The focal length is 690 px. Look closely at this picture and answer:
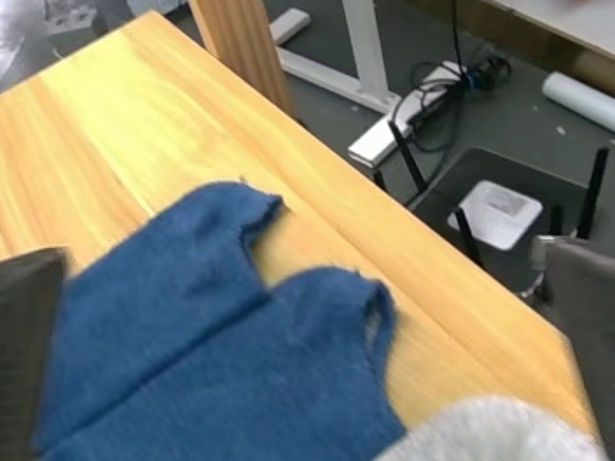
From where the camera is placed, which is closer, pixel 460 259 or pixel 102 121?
pixel 460 259

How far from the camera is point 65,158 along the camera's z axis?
0.430 meters

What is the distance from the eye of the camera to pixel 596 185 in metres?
0.924

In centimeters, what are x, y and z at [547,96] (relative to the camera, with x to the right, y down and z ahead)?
(42.5, -23.9, 124.2)

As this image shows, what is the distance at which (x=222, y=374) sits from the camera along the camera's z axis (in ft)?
0.982

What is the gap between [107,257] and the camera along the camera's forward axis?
358 mm

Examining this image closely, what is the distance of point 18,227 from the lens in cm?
39.4

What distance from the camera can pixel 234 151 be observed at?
15.74 inches

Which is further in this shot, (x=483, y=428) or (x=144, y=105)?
(x=144, y=105)

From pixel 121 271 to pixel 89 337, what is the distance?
1.62 inches

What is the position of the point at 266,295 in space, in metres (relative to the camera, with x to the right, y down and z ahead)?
(-0.020, 0.030, 0.322)

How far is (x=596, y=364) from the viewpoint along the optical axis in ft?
0.311

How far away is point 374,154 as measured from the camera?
1.219 meters

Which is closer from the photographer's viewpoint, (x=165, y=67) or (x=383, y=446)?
(x=383, y=446)

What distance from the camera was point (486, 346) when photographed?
11.36 inches

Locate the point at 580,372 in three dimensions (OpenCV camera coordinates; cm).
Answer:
(3.8, 2.0, 10.0)

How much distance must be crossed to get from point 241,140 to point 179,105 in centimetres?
6.5

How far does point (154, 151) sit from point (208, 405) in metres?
0.184

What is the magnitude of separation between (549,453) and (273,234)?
0.162 metres

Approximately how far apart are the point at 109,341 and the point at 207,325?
48 mm

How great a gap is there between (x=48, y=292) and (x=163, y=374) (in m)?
0.219
